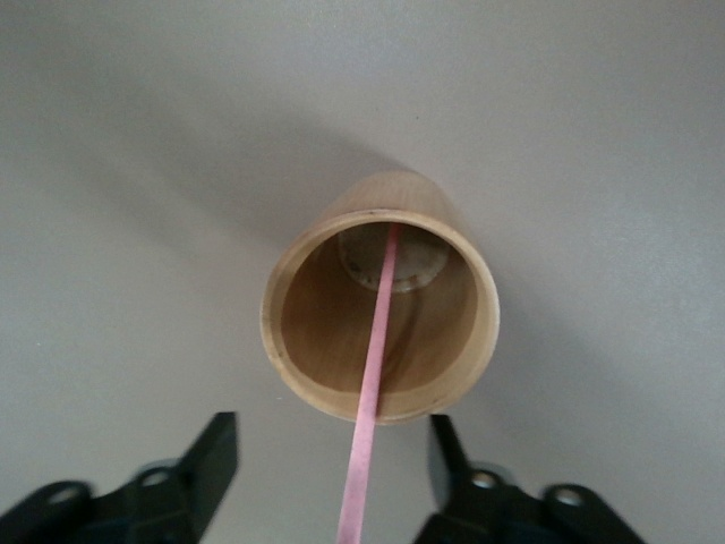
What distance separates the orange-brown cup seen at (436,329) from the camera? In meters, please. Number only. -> 0.203
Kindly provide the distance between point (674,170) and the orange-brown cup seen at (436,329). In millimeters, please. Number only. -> 166
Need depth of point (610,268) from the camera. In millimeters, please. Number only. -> 262
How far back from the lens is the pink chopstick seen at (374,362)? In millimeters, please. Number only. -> 168
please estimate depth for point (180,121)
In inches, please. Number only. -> 10.3
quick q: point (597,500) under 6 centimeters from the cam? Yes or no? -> no
